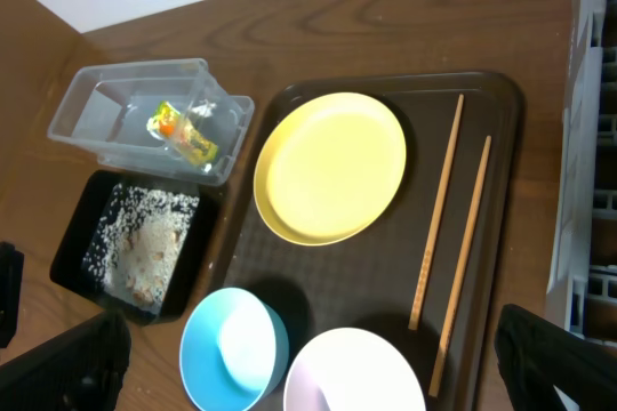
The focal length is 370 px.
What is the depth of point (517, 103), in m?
0.349
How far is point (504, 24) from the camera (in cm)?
39.0
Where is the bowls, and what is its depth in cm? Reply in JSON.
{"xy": [309, 365], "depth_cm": 32.8}
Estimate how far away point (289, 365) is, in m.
0.373
